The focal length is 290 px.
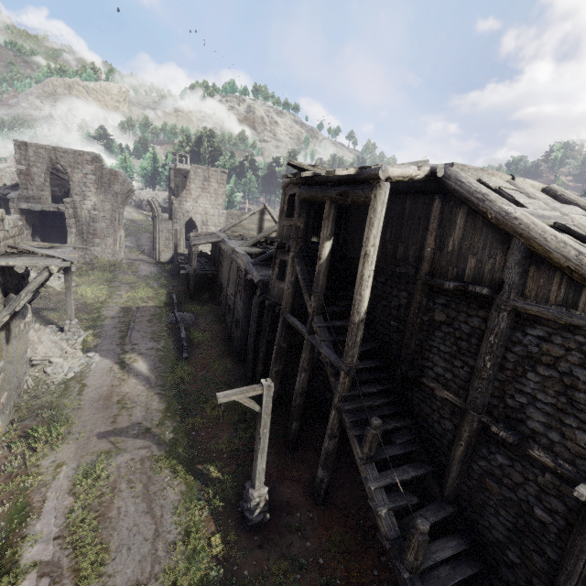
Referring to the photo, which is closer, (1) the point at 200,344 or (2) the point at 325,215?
(2) the point at 325,215

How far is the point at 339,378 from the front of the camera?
29.1ft

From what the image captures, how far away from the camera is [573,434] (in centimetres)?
567

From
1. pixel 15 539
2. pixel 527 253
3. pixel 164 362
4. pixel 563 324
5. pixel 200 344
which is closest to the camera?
pixel 563 324

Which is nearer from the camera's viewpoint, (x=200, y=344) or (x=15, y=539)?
(x=15, y=539)

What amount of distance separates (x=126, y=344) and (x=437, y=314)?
17.0 m

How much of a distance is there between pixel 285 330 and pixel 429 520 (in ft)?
25.3

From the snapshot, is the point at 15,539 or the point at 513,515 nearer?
the point at 513,515

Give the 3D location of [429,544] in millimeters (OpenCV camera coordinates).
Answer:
(3340, 6132, 7148)

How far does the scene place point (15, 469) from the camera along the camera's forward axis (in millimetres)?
9766

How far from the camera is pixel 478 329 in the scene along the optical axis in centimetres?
739

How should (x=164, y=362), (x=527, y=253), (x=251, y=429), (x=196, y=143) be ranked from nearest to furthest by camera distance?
(x=527, y=253) → (x=251, y=429) → (x=164, y=362) → (x=196, y=143)

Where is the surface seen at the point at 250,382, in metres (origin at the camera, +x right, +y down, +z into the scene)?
(-2.31, 4.85, 15.92)

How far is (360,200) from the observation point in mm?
8172

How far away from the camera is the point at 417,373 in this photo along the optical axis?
8805 millimetres

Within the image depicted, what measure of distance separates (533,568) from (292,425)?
7464 mm

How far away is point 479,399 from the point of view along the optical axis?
714 centimetres

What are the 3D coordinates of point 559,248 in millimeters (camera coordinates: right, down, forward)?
(5323, -886, 5844)

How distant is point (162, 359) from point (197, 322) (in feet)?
17.4

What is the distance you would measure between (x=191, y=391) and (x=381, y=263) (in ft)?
35.8

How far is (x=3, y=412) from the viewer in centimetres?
1098

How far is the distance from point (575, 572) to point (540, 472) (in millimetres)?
1654

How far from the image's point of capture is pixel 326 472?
9.49 m
